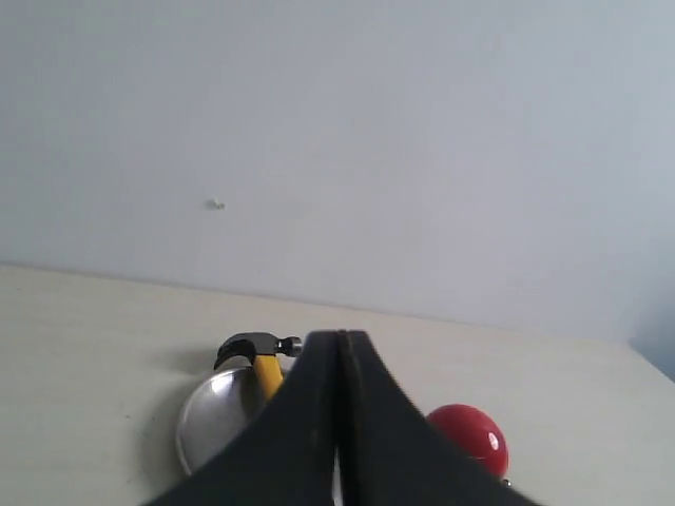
Q1. How far off is the hammer at [258, 354] from whoever took this picture?
A1. Depth: 22.3 inches.

Q2. How far off is the spot at [350, 422] from whoever took this picture?
A2. Depth: 3.3 inches.

Q3. How far off is the spot at [349, 37] from whoever took this picture?
A3. Depth: 24.5 inches.

Q4. How far off is the spot at [621, 31] from whoever took this picture?
A4. Depth: 28.6 inches.

Q5. How far off is the spot at [630, 287] from whoever took this picture?
A5. Depth: 38.4 inches.

Q6. How far off is the spot at [88, 116] from whoever took this picture?
A6. Depth: 22.9 inches.

Q7. What's the range from the camera to the spot at [619, 96]?
A7. Around 30.5 inches.

Q8. What's the length of the vector from the spot at [621, 31] to the hammer at [258, 354]?
A8. They're about 25.6 inches apart.

